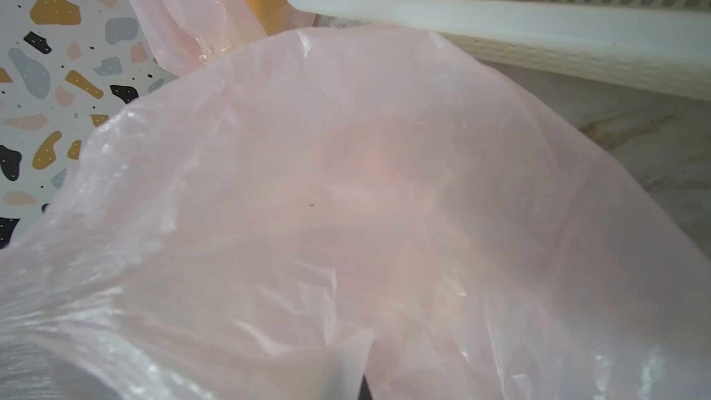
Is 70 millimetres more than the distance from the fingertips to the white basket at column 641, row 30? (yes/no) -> no
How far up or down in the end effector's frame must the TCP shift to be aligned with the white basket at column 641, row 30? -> 99 millimetres up
